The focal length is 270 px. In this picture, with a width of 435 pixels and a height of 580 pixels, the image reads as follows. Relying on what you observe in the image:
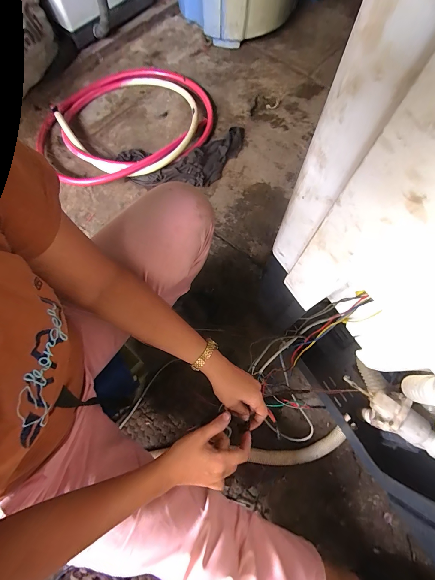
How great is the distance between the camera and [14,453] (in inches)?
9.90

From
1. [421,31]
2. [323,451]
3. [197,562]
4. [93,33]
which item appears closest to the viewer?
[421,31]

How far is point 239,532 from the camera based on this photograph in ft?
1.605

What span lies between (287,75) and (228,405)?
1.219m

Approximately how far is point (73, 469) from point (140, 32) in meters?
1.475

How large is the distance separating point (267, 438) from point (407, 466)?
0.979 ft

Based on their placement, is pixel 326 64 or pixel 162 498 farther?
pixel 326 64

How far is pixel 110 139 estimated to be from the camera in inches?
38.63

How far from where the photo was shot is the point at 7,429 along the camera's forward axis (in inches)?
9.64

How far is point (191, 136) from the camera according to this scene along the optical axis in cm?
94.2

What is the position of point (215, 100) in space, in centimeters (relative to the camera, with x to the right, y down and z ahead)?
(-0.9, -71.7, 102.2)

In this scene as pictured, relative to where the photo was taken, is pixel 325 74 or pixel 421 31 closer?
pixel 421 31

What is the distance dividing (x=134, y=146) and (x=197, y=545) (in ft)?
3.519

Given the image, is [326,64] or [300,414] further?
[326,64]

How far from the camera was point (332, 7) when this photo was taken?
3.560 ft

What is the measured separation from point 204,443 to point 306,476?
0.448 meters

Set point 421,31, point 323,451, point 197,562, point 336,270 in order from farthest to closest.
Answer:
point 323,451, point 197,562, point 336,270, point 421,31

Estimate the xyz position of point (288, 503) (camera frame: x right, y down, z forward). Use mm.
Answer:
(173, 519, 656)

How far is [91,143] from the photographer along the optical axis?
3.200 feet

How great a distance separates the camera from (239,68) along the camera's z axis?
1068mm

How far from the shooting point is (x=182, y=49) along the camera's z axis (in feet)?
3.511

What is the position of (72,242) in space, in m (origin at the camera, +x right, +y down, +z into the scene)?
(-0.164, -0.054, 0.306)

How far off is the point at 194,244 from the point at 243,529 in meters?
0.524
